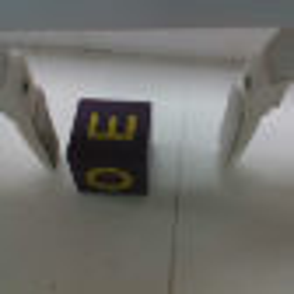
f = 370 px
For the purple block at <110, 148>, is its width over 1.8 in?
No.
Depth to the purple block at <110, 148>, please. Reply in plain English.
6.1 in or so.
